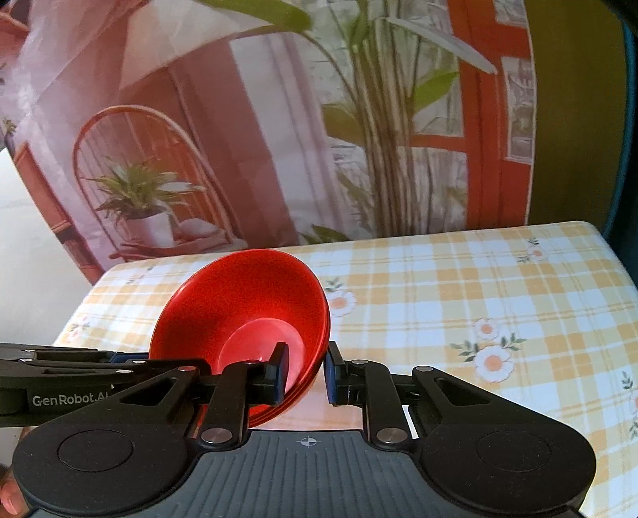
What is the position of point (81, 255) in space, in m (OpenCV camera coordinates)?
(-0.723, -0.077, 0.762)

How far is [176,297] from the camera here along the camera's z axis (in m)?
0.180

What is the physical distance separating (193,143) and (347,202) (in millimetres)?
270

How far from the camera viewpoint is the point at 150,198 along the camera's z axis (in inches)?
20.93

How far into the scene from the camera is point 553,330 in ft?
0.714

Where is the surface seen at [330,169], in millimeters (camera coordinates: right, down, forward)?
(37, -162, 419)

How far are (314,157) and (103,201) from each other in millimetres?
522

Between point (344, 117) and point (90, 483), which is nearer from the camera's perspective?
point (90, 483)

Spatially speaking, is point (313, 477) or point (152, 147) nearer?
point (313, 477)

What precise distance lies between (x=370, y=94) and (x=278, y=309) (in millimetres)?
302

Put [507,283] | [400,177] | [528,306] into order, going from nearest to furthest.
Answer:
[528,306] → [507,283] → [400,177]

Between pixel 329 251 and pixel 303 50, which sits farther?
pixel 329 251

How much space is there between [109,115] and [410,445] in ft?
2.053

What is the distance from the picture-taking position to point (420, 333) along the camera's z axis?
0.272 metres

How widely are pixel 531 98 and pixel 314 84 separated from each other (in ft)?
0.957

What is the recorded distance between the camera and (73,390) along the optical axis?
0.273 ft

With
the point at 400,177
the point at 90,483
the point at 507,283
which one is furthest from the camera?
the point at 400,177

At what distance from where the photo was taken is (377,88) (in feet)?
1.017

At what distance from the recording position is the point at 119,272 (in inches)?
21.84

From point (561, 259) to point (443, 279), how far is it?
0.567 ft

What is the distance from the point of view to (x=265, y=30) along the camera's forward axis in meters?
0.281

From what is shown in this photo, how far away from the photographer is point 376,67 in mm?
291

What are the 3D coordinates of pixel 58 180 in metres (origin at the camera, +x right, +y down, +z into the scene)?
(-0.657, -0.263, 0.553)
